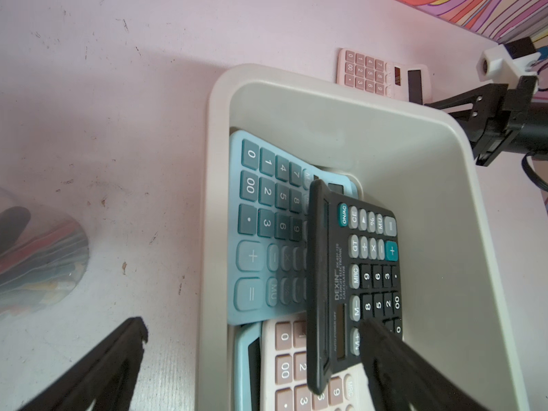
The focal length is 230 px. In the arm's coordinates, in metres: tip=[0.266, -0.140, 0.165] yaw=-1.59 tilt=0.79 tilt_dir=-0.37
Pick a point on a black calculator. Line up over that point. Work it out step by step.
Black calculator: at (355, 290)
Where the gripper would land: (227, 314)
Gap right in the image ~ 0.102 m
Gap up in the image ~ 0.008 m
Image right, in the arm's axes = (cos(yaw), sin(yaw)) = (cos(-1.59), sin(-1.59)) = (-0.019, -1.000)
Image up, in the arm's axes = (-sin(yaw), cos(yaw)) = (1.000, -0.019)
Move = gap right * image right + gap up * image up = 0.102 * (-0.019, -1.000) + 0.008 * (1.000, -0.019) = (0.006, -0.102) m
Target = tip + move = (0.266, -0.140) + (0.006, -0.102) = (0.272, -0.242) m
Length of the move = sqrt(0.006**2 + (-0.102)**2) = 0.102 m
Already lined up (within 0.02 m)? 0.102 >= 0.02, so no
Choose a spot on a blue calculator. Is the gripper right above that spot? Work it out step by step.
Blue calculator: at (270, 178)
Where the gripper would land: (227, 314)
Gap right in the image ~ 0.032 m
Gap up in the image ~ 0.084 m
Image right, in the arm's axes = (cos(yaw), sin(yaw)) = (cos(-1.59), sin(-1.59)) = (-0.019, -1.000)
Image up, in the arm's axes = (-sin(yaw), cos(yaw)) = (1.000, -0.019)
Move = gap right * image right + gap up * image up = 0.032 * (-0.019, -1.000) + 0.084 * (1.000, -0.019) = (0.083, -0.034) m
Target = tip + move = (0.266, -0.140) + (0.083, -0.034) = (0.349, -0.174) m
Length of the move = sqrt(0.083**2 + (-0.034)**2) = 0.090 m
Lined up (within 0.02 m)? 0.090 >= 0.02, so no
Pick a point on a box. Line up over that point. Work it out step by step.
Box: at (396, 144)
Where the gripper would land: (227, 314)
Gap right in the image ~ 0.152 m
Gap up in the image ~ 0.124 m
Image right, in the arm's axes = (cos(yaw), sin(yaw)) = (cos(-1.59), sin(-1.59)) = (-0.019, -1.000)
Image up, in the arm's axes = (-sin(yaw), cos(yaw)) = (1.000, -0.019)
Move = gap right * image right + gap up * image up = 0.152 * (-0.019, -1.000) + 0.124 * (1.000, -0.019) = (0.121, -0.154) m
Target = tip + move = (0.266, -0.140) + (0.121, -0.154) = (0.387, -0.294) m
Length of the move = sqrt(0.121**2 + (-0.154)**2) = 0.196 m
Already lined up (within 0.02 m)? 0.196 >= 0.02, so no
